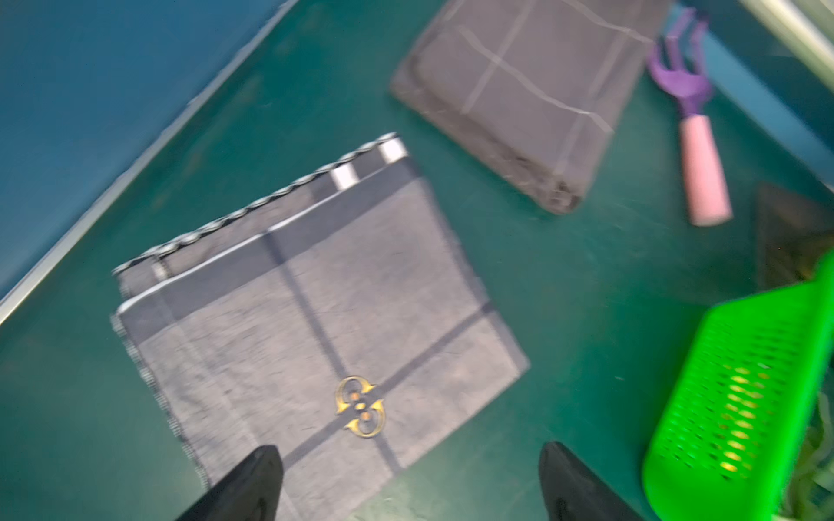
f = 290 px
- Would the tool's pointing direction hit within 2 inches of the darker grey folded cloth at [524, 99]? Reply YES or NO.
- NO.
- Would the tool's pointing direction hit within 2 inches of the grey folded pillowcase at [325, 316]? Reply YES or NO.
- NO.
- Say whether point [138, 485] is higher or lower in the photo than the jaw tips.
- Lower.
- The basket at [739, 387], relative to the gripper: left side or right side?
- Right.
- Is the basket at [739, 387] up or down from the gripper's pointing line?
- Down.
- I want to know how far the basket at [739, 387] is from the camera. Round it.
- Approx. 8 inches.
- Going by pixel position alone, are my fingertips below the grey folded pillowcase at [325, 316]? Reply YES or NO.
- YES.
